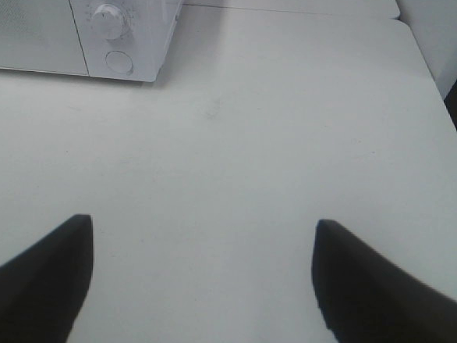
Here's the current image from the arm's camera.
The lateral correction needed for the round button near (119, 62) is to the left.
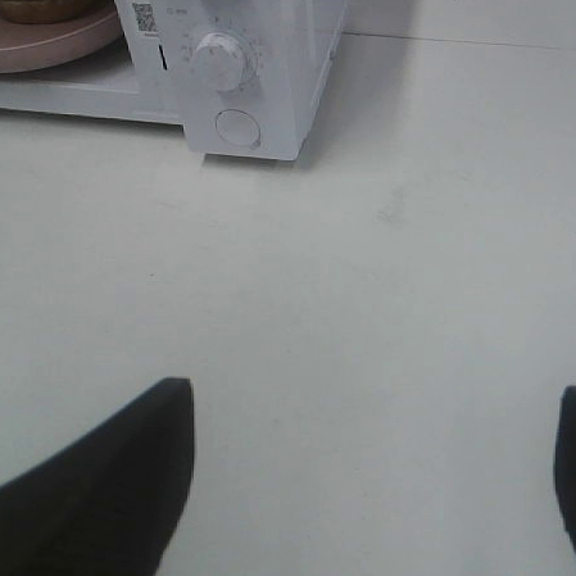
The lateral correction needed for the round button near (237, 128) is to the left.
